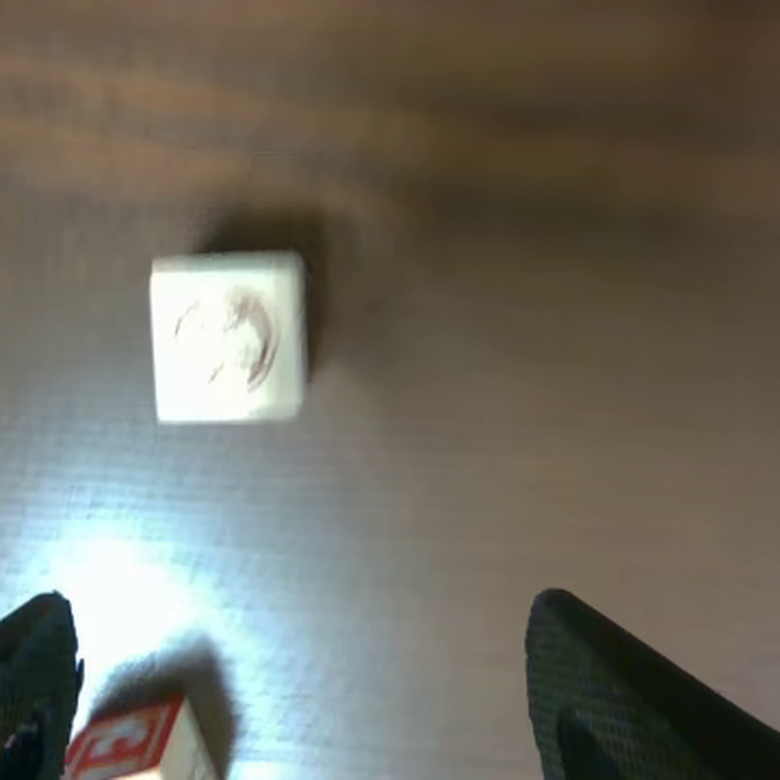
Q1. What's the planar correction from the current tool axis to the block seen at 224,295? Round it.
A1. 1 inch left and 1 inch up.

